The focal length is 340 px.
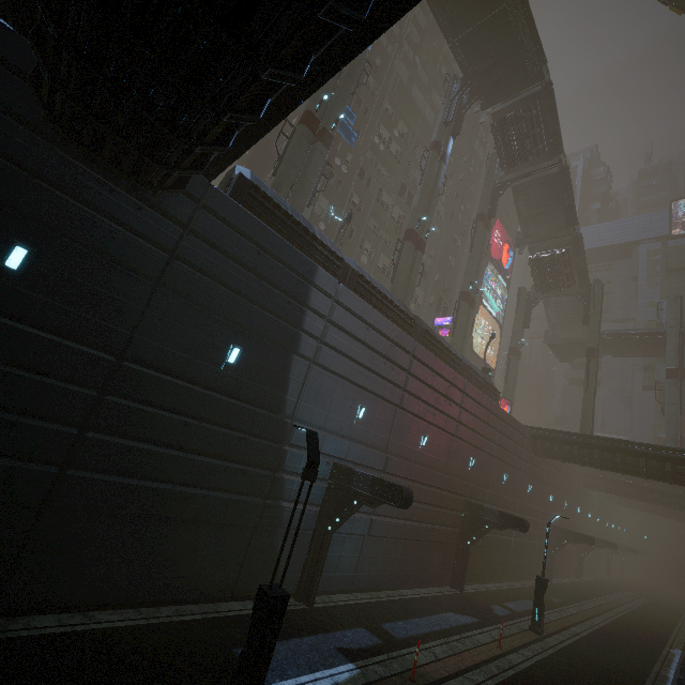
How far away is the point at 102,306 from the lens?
887 cm

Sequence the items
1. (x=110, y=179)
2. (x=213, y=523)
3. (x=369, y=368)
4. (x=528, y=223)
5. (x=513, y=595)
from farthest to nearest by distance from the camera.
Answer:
1. (x=528, y=223)
2. (x=513, y=595)
3. (x=369, y=368)
4. (x=213, y=523)
5. (x=110, y=179)

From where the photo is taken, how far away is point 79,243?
8570mm

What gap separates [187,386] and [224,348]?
1.67 metres

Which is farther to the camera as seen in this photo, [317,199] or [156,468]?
[317,199]

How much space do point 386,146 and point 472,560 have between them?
3674cm

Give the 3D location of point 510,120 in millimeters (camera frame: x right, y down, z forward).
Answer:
(14725, -19524, 30109)

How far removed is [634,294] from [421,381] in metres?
55.2

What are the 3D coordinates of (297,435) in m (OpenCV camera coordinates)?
(-1.70, 3.45, 12.77)

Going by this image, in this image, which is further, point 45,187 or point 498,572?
point 498,572

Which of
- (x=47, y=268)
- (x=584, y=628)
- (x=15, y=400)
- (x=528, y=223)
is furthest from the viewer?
(x=528, y=223)

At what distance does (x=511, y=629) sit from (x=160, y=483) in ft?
58.0

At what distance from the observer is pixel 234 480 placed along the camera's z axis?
436 inches

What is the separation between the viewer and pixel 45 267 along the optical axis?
26.6ft

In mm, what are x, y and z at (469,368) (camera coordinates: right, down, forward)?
(8656, 1790, 23375)

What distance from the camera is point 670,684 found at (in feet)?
51.7

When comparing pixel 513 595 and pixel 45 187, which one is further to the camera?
pixel 513 595

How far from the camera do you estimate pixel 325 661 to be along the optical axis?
9.42 metres

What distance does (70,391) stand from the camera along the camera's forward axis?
27.0 feet

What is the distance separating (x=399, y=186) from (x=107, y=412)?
34756mm

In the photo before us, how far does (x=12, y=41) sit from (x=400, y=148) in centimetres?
3469

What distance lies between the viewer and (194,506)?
10.2 meters

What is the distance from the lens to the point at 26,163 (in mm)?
7754
